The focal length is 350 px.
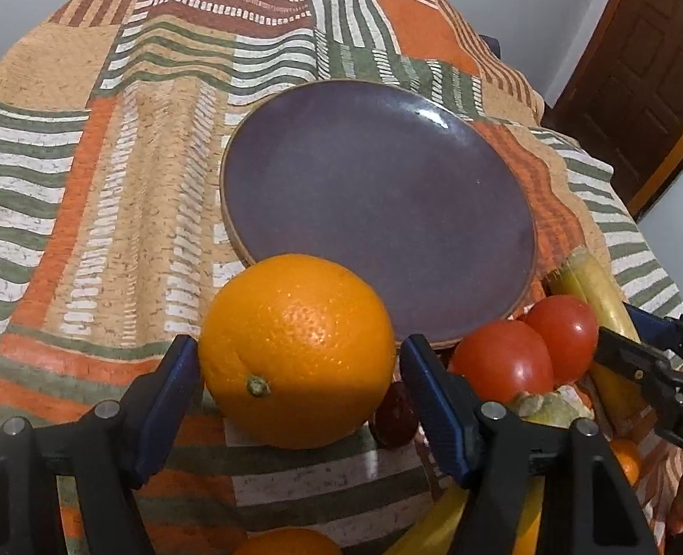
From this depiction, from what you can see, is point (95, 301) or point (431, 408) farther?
point (95, 301)

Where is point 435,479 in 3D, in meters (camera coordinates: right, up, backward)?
(0.040, -0.083, -0.122)

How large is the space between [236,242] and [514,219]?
0.556 ft

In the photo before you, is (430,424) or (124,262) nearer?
(430,424)

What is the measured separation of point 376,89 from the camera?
0.755ft

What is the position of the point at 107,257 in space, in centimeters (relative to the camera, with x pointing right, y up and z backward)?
(-11.9, 0.8, -14.8)

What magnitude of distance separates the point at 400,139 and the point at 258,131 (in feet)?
0.310

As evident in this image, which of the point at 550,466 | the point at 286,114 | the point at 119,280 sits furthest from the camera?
the point at 286,114

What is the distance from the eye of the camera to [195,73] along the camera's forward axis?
210 millimetres

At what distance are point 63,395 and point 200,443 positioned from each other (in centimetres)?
6.3

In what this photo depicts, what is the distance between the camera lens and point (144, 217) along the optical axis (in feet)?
0.498

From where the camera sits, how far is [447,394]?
0.083 metres

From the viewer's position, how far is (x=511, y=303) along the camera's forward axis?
0.558ft

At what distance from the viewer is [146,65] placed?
0.197 m

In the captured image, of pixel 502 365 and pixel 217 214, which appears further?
pixel 217 214

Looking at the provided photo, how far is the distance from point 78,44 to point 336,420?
35.3 centimetres

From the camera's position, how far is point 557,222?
222 mm

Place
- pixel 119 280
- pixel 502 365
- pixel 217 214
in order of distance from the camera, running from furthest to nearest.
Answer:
pixel 217 214
pixel 119 280
pixel 502 365

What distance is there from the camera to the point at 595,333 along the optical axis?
138mm

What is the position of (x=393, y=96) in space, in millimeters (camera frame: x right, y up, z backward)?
(41, 132, -232)

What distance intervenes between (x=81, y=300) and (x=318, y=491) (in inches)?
5.32

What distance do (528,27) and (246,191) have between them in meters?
1.922

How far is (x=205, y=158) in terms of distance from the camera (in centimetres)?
18.2
